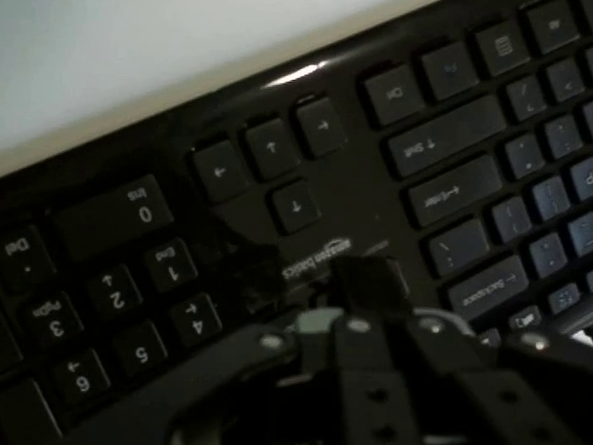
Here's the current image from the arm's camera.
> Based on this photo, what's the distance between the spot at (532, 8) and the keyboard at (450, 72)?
43 mm
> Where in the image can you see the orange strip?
orange strip not visible
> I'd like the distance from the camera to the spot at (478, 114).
231 mm
